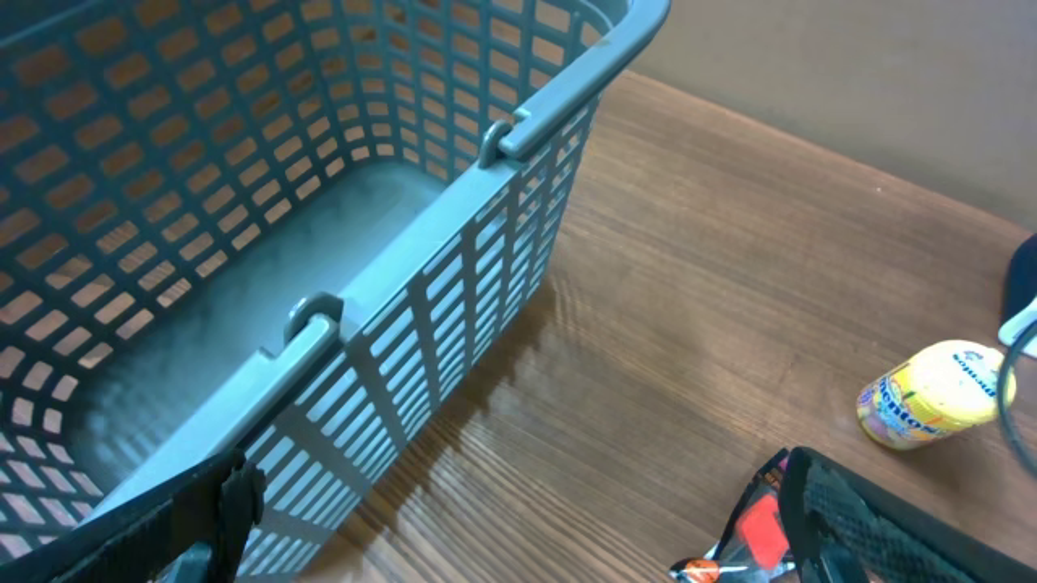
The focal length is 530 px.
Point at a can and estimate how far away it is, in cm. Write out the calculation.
Location: (930, 399)
Endpoints: (918, 353), (947, 434)
Size in the image = sqrt((947 - 918)^2 + (434 - 353)^2) = 86 px
Actual size: about 6.1 cm
Depth = focal length * actual size / size in the image = 530 * 6.1 / 86 = 37.6 cm
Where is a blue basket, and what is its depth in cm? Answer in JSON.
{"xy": [285, 156], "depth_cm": 47.4}
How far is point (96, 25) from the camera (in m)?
0.303
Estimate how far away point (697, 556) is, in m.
0.380
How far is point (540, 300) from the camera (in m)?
0.494
